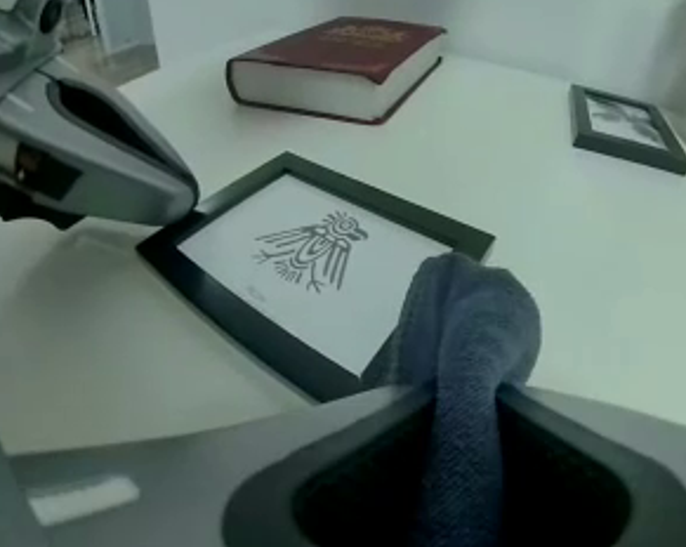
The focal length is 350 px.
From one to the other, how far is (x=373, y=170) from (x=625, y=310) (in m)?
0.18

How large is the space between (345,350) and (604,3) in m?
0.48

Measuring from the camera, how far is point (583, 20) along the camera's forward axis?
29.9 centimetres

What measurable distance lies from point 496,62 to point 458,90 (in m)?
0.14

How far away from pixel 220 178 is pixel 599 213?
0.847 ft

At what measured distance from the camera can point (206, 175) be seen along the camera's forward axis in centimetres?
25.2

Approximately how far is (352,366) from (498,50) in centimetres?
46.2

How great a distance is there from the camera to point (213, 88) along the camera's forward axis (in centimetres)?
37.0

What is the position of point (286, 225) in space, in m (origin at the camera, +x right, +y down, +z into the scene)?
(-0.031, -0.025, 0.197)

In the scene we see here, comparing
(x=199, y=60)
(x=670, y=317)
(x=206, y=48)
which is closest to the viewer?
(x=670, y=317)

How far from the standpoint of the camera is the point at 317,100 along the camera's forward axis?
291 millimetres

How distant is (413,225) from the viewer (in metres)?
0.18

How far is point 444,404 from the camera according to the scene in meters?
0.10

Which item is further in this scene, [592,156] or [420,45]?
[420,45]

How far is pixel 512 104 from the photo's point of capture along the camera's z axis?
304mm

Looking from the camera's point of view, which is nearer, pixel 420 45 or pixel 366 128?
pixel 366 128

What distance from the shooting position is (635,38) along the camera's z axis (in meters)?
0.28

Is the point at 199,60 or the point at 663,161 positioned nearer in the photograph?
the point at 663,161

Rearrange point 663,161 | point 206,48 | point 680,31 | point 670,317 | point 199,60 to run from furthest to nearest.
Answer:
point 206,48 → point 199,60 → point 680,31 → point 663,161 → point 670,317

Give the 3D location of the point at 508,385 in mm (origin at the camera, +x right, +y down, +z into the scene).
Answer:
(46, 34, 96)

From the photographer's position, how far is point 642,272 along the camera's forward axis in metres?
0.15

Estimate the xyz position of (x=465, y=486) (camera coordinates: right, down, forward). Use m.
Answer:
(0.027, 0.056, 0.083)

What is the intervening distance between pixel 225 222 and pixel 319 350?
3.84 inches
